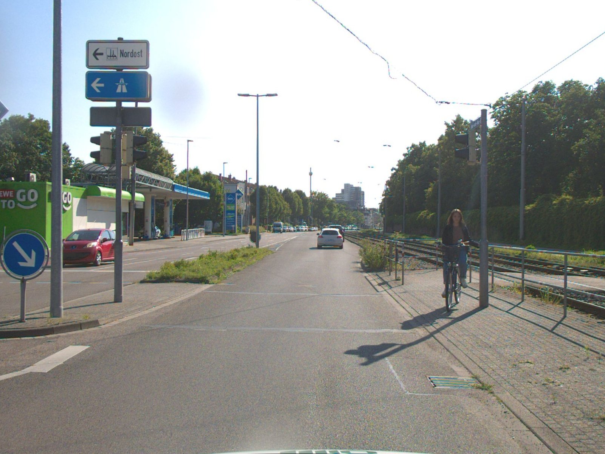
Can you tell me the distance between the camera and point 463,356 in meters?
7.38

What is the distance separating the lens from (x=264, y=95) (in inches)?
1386

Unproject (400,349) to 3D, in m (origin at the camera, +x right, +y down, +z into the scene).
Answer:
(1.23, 1.48, 7.75)

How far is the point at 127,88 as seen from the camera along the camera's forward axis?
11.4 meters

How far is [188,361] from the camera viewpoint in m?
6.82

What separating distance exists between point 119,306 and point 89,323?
6.27 ft

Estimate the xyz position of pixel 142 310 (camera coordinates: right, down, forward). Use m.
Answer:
(-2.81, 1.39, 10.70)

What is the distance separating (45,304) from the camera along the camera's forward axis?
11.2m

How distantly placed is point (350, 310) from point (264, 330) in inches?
104

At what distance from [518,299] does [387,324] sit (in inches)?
146

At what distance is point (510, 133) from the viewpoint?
62.2 m

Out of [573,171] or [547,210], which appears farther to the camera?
[573,171]

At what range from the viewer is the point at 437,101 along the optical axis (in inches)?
823

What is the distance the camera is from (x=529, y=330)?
28.6 ft

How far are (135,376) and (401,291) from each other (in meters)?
8.91

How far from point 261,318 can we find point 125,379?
4366 millimetres

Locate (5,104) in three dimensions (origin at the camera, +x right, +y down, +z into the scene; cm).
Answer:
(-1540, -604, 3143)

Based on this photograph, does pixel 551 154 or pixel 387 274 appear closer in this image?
pixel 387 274

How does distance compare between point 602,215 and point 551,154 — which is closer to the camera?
point 602,215

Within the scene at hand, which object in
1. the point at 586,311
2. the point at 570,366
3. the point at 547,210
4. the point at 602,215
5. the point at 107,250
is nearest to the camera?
the point at 570,366

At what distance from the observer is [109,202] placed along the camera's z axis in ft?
148

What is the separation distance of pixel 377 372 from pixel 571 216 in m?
34.7

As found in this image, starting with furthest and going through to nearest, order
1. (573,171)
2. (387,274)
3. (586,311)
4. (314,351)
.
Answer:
(573,171), (387,274), (586,311), (314,351)
